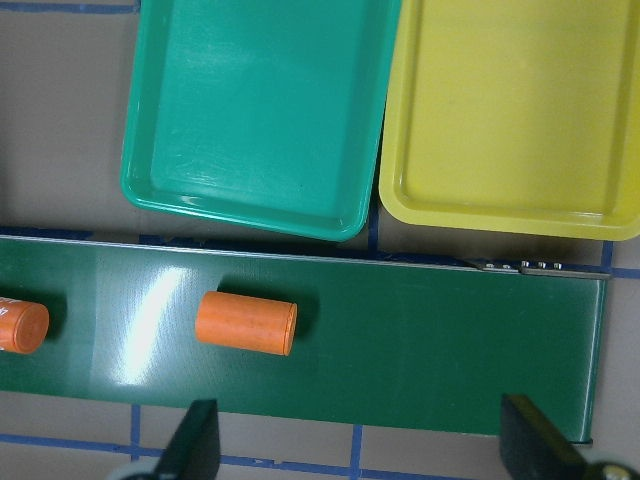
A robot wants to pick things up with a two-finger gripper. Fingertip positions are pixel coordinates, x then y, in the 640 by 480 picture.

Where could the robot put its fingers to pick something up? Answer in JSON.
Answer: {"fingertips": [[244, 356], [253, 285]]}

